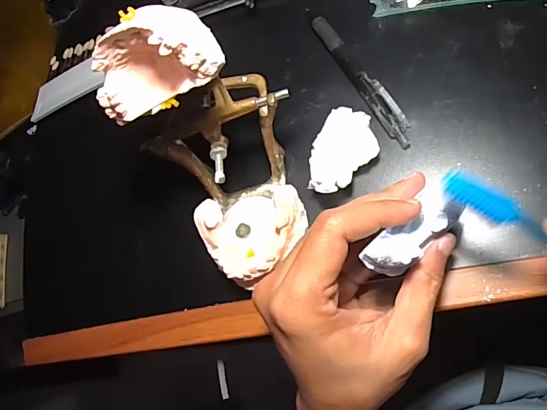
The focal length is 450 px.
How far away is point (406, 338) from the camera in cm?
20.6

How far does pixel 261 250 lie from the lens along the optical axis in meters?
0.286

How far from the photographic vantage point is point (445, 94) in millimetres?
282

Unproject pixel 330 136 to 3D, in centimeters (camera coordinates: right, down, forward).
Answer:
(3.4, -4.4, 28.2)

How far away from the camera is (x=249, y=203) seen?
0.302 m

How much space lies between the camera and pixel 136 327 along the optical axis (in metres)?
0.323

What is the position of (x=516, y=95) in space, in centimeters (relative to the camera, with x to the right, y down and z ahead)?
(15.5, -8.1, 26.3)

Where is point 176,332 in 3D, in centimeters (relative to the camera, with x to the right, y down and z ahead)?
(-7.3, 8.6, 30.9)

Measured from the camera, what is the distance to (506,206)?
18.6cm

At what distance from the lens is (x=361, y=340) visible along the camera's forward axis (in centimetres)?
20.6

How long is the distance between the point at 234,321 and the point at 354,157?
130 millimetres

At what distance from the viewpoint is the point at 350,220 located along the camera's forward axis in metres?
0.203

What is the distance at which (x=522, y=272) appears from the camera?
0.231 meters

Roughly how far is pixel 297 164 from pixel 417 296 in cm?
13.2

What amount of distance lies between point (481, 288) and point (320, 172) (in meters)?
0.121
